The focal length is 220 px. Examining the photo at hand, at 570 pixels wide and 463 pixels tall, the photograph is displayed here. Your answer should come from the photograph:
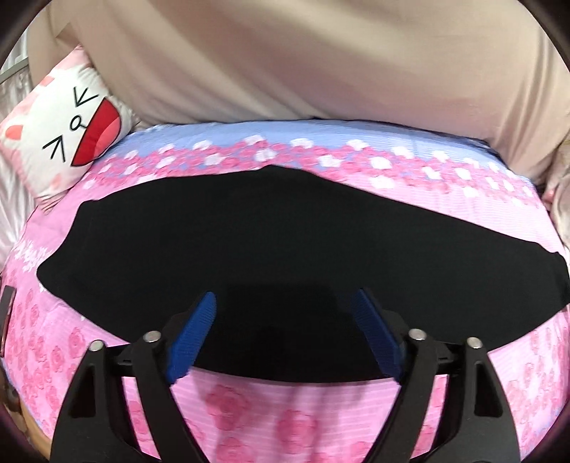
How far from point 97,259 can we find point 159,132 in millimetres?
387

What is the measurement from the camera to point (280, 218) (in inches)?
9.12

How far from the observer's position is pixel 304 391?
0.438 feet

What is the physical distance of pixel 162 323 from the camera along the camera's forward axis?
0.530 feet

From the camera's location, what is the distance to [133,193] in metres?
0.26

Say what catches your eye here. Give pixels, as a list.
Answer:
- pink flowered bedsheet [292,420]

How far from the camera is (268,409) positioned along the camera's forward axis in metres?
0.12

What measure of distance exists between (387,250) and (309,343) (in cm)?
11.9

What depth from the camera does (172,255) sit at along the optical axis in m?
0.20

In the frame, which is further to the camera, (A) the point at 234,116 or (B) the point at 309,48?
(A) the point at 234,116

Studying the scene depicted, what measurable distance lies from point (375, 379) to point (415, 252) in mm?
134

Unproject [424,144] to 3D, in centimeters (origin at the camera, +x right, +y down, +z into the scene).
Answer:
(30.1, -18.8, 37.1)

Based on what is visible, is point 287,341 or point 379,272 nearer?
point 287,341

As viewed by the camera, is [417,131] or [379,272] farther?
[417,131]

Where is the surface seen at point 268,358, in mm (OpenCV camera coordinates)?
(-12, 97, 148)

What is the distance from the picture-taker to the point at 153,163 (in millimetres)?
356

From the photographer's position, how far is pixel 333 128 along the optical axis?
1.312ft

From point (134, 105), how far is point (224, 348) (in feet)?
1.92
